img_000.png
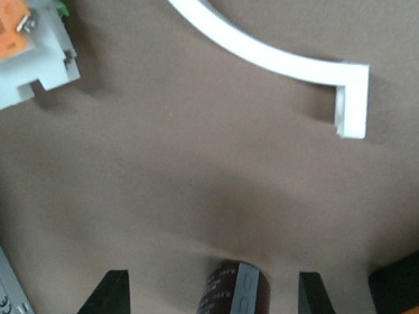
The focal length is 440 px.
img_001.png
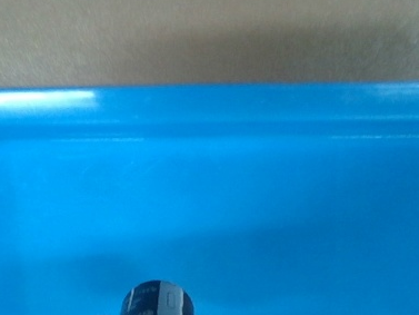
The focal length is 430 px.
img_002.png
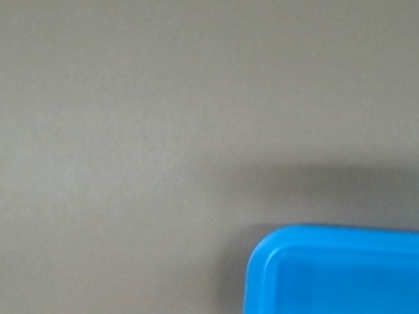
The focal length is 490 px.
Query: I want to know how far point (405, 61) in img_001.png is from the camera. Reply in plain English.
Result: The estimated depth of point (405, 61) in img_001.png from the camera is 19.6 cm.
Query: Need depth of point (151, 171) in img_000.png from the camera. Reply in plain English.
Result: The camera is separated from point (151, 171) in img_000.png by 19.0 cm.
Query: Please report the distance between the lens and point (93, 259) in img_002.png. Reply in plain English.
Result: The camera depth at point (93, 259) in img_002.png is 38.9 cm.
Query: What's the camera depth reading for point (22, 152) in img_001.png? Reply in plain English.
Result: The photo places point (22, 152) in img_001.png at a depth of 19.2 cm.
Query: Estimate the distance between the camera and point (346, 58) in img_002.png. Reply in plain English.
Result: The distance between the camera and point (346, 58) in img_002.png comes out to 38.0 cm.
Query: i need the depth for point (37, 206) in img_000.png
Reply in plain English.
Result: Relative to the camera, point (37, 206) in img_000.png sits at a depth of 20.4 cm.
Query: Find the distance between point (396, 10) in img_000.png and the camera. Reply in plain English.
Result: Along the camera's viewing axis, point (396, 10) in img_000.png is 15.3 cm out.
